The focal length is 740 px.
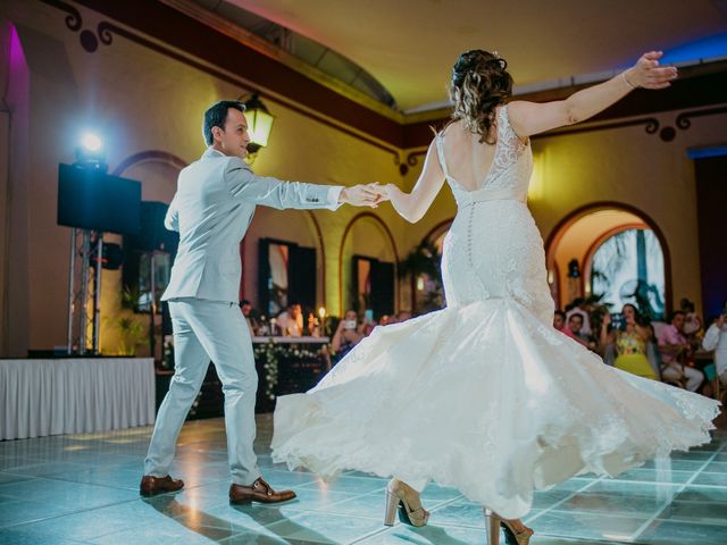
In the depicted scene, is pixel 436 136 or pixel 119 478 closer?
pixel 436 136

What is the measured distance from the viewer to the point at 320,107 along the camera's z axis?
13.1 metres

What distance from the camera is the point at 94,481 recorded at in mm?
4047

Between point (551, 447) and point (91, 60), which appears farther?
point (91, 60)

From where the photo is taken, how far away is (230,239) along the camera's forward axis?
3531 millimetres

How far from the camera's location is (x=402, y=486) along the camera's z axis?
110 inches

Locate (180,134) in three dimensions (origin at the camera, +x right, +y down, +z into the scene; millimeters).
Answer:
(-2499, -1880, 10141)

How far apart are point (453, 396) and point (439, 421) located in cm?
10

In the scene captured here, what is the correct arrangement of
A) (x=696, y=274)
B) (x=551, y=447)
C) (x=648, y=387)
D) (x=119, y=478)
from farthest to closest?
(x=696, y=274) > (x=119, y=478) > (x=648, y=387) > (x=551, y=447)

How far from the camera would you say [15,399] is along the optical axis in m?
6.18

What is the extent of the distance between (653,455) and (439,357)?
0.71 meters

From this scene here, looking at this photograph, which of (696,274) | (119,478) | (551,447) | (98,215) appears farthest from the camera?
(696,274)

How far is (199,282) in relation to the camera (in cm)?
343

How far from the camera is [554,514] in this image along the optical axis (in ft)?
10.1

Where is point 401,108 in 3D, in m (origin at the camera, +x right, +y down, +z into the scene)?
(0.72, -3.10, 14.06)

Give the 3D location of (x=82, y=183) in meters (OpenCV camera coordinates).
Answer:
(-2.70, -0.86, 7.14)

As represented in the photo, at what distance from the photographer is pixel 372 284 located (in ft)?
46.6

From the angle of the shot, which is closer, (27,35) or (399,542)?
(399,542)

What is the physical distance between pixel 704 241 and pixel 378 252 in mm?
5885

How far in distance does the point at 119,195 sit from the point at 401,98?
698 cm

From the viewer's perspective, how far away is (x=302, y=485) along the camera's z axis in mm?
3863

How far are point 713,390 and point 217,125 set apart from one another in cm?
821

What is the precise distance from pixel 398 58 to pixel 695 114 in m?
5.50
